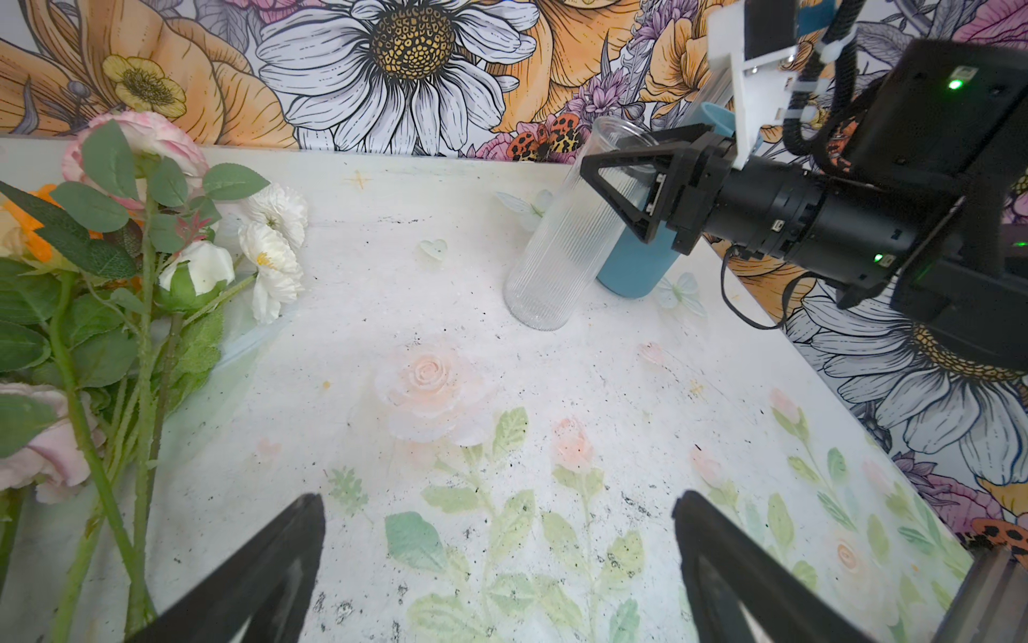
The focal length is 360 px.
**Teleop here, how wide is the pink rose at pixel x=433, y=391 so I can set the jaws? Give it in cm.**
10.4 cm

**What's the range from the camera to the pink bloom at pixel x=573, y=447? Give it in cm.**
34.8 cm

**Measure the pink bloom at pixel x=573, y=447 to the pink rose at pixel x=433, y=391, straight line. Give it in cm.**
14.3 cm

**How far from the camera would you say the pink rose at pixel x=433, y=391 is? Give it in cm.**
33.6 cm

